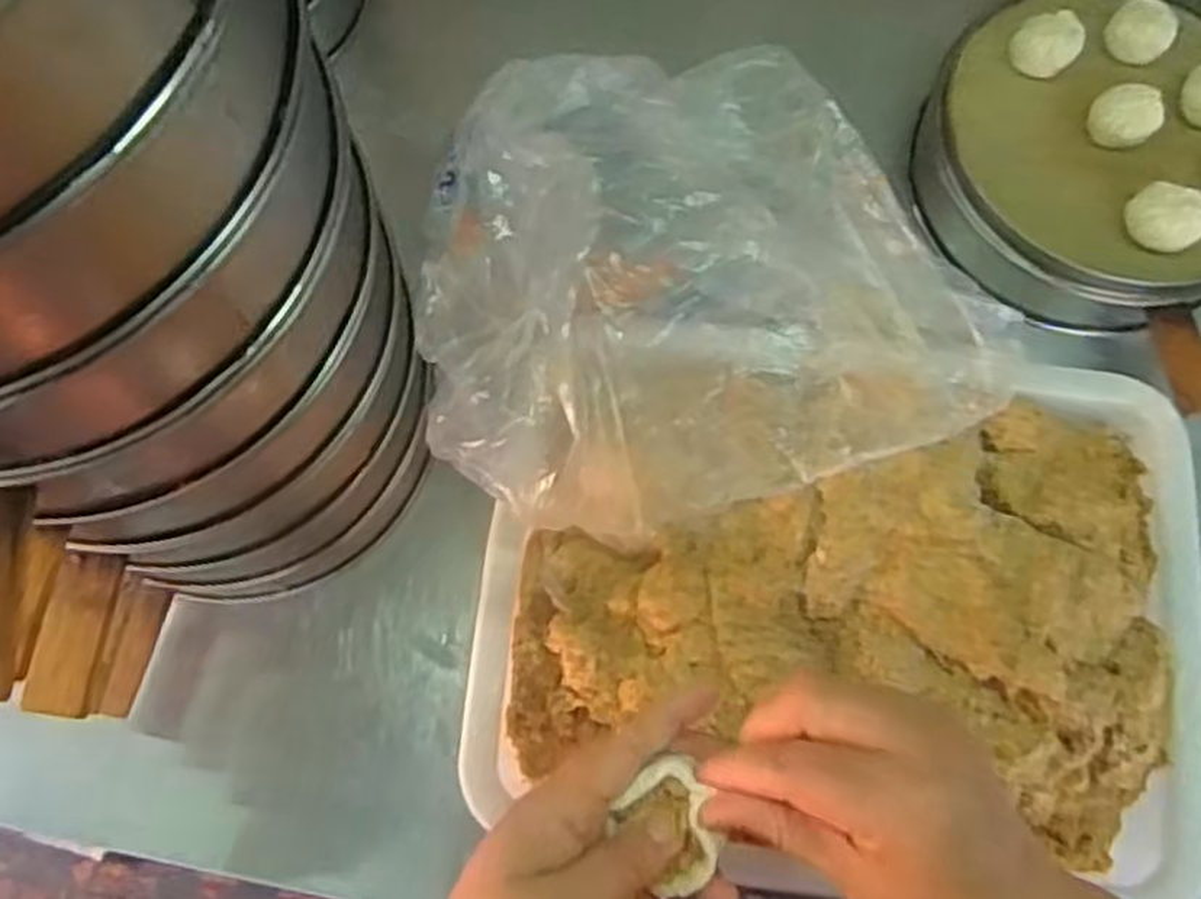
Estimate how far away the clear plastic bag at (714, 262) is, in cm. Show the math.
Opposite edges: (414, 314), (1010, 314)
Actual size ≈ 29.5 cm
Size in pixels = 1010 - 414 = 596 px
Focal length ≈ 980 px
Depth = focal length × actual size / size in pixels = 980 × 29.5 / 596 = 48.5 cm
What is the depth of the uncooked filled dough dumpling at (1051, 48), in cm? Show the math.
Opposite edges: (1008, 44), (1084, 44)
Actual size ≈ 5.0 cm
Size in pixels = 1084 - 1008 = 76 px
Depth = focal length × actual size / size in pixels = 980 × 5.0 / 76 = 64.5 cm
